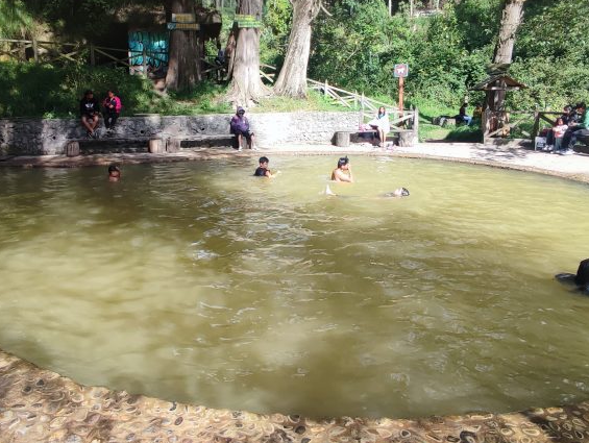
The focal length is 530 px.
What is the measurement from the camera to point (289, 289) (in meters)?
6.37

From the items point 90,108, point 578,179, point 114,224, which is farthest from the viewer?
point 90,108

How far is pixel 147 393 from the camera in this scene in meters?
4.20

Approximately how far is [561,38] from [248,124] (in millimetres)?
16940

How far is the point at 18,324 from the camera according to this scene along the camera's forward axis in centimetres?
515

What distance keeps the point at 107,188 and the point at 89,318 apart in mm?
6353

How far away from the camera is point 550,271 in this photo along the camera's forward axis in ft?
23.9

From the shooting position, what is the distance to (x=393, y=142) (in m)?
18.2

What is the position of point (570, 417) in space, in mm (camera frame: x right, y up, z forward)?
(1832, -1297, 3895)

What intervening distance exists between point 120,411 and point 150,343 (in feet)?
4.39

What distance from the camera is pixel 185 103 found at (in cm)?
1983

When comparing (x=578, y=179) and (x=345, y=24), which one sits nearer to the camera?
(x=578, y=179)

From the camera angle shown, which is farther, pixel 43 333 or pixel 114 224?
pixel 114 224

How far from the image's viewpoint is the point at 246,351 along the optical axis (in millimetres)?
4918

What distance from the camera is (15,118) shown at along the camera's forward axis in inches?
587

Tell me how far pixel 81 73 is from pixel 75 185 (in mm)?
8733

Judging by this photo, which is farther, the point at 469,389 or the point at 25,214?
the point at 25,214

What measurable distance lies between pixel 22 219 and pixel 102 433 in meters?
6.28

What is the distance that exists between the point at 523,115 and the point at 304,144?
291 inches

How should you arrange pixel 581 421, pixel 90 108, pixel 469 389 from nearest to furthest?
1. pixel 581 421
2. pixel 469 389
3. pixel 90 108

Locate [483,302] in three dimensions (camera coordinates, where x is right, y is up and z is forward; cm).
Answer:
(207, -88, 623)

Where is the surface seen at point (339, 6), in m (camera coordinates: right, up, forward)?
(2.62, 12.95, 31.08)

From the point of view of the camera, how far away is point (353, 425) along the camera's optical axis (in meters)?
3.71
